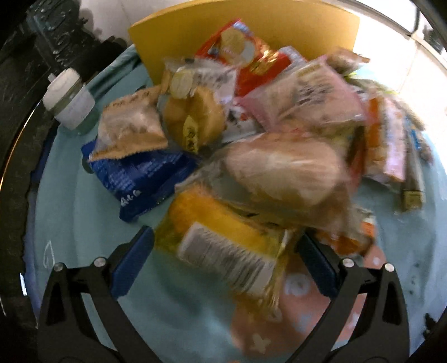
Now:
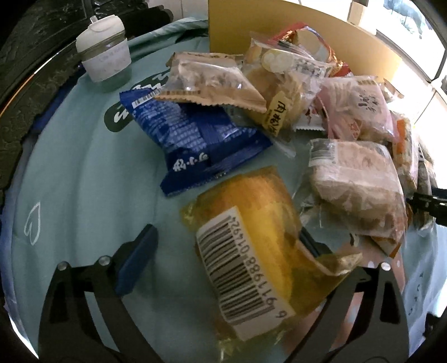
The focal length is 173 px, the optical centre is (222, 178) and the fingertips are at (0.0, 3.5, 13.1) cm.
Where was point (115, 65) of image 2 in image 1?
[81, 112]
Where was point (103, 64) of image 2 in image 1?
[71, 115]
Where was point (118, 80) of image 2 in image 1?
[89, 121]
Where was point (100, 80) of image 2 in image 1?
[74, 128]
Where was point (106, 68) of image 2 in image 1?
[75, 118]
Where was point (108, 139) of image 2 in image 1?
[87, 182]
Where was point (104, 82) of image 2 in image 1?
[78, 128]
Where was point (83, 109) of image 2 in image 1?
[68, 154]
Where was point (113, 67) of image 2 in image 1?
[80, 115]
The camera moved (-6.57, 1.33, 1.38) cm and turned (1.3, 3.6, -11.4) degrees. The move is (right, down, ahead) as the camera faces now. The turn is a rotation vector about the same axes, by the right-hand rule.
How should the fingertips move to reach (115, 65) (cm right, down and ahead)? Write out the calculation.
In image 1: (81, 112)
Lens distortion: too large to triangulate
Estimated depth ≈ 17.5 cm
Right of the camera ≈ -15.8 cm
Down from the camera ≈ -16.7 cm
From the fingertips = (right, down, depth) - fingertips = (-15.8, -16.7, 17.5) - (0.0, 3.5, 13.1) = (-15.8, -20.2, 4.4) cm
Between the fingers? no
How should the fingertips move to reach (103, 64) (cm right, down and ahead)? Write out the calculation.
In image 1: (71, 115)
Lens distortion: too large to triangulate
Estimated depth ≈ 15.9 cm
Right of the camera ≈ -17.0 cm
Down from the camera ≈ -16.3 cm
From the fingertips = (right, down, depth) - fingertips = (-17.0, -16.3, 15.9) - (0.0, 3.5, 13.1) = (-17.0, -19.8, 2.8) cm
Between the fingers? no
